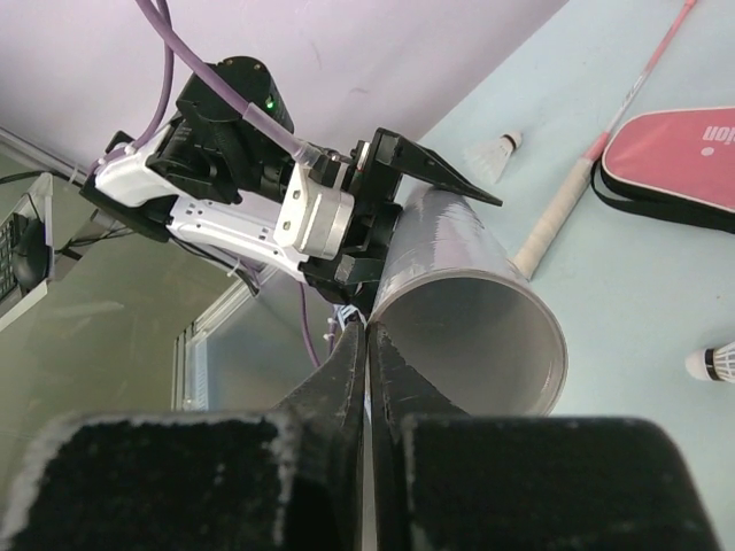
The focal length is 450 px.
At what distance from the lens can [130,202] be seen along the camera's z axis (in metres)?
0.537

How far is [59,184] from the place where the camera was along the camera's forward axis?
2.333 ft

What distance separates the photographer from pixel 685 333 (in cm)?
40.1

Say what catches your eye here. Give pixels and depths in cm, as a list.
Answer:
- racket handle [551,224]: 52.6 cm

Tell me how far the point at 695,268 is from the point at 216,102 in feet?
1.443

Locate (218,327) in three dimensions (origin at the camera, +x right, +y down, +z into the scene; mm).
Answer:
(-337, 109, 983)

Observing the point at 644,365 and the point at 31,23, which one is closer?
the point at 644,365

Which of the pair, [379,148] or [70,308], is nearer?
[379,148]

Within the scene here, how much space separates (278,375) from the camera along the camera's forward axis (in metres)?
0.761

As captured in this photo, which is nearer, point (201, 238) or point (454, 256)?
point (454, 256)

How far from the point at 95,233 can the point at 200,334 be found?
0.313 metres

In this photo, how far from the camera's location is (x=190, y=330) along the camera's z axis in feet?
3.433

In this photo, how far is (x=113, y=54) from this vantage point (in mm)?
635

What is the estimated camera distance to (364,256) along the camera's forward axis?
0.340 metres

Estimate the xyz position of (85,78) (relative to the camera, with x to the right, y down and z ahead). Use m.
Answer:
(-0.417, -0.290, 0.644)

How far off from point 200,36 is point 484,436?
0.776 m

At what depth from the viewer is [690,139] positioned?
463 mm

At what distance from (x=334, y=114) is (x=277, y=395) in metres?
0.495
